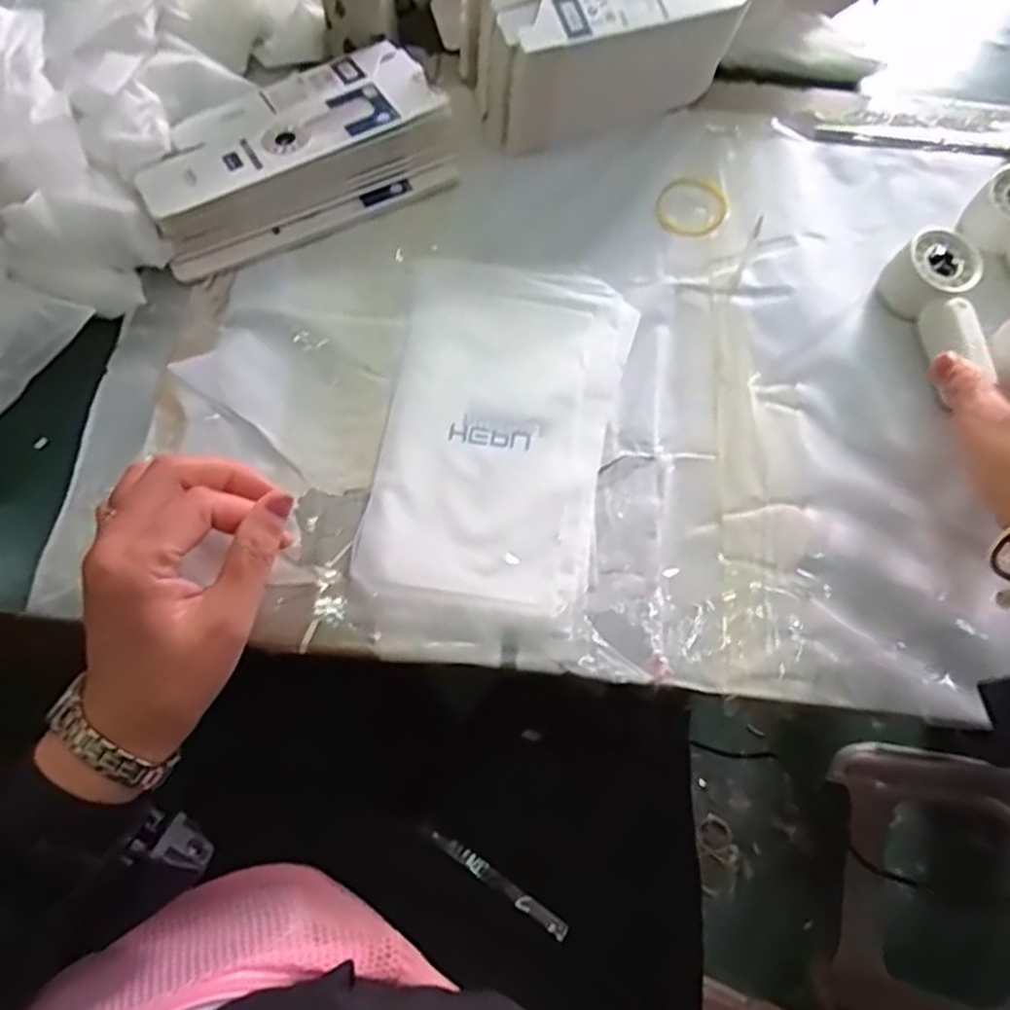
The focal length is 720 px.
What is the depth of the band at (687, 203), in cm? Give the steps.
Endpoints: (655, 207), (728, 207)
Actual span ~ 5.0 cm
Span in the image = 728 - 655 = 73 px
Depth = focal length * actual span / span in the image = 720 * 5.0 / 73 = 49.3 cm
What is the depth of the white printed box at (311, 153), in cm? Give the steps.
Endpoints: (145, 207), (432, 87)
Actual span ~ 20.2 cm
Span in the image = sqrt((432 - 145)**2 + (207 - 87)**2) = 311 px
Depth = focal length * actual span / span in the image = 720 * 20.2 / 311 = 46.8 cm
